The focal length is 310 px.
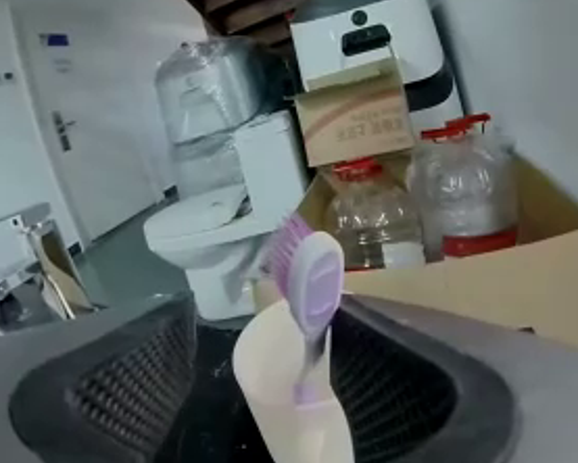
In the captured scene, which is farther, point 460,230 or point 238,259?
point 238,259

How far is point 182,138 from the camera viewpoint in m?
1.40

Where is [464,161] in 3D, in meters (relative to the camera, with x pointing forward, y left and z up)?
(0.726, -0.436, 0.152)

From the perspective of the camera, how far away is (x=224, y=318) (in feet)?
4.37

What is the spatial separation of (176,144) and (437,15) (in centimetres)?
139.2

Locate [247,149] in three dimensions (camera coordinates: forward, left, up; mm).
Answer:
(925, 125, 246)

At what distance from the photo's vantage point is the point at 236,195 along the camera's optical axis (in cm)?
116.1

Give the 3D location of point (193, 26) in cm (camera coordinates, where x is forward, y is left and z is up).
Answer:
(349.6, 128.9, 273.5)

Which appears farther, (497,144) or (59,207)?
(59,207)

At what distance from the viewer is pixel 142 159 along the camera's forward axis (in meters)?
2.97

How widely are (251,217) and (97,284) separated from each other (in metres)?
1.42

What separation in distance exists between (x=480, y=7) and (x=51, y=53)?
9.776ft

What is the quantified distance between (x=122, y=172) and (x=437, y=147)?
2822 mm

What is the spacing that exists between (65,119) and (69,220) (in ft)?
2.81

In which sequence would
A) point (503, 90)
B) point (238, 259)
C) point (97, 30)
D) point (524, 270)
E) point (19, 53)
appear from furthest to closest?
point (97, 30) > point (19, 53) > point (238, 259) > point (503, 90) > point (524, 270)

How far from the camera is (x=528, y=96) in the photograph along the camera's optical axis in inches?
21.89

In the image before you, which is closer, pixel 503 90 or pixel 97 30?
pixel 503 90

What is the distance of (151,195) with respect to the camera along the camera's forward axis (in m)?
3.09

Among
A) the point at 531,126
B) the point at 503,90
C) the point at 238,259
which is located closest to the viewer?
the point at 531,126

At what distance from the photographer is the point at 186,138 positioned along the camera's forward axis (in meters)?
1.40

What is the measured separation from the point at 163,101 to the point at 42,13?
6.294 feet

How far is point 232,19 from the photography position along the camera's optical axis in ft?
6.52

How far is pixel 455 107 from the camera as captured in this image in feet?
3.29
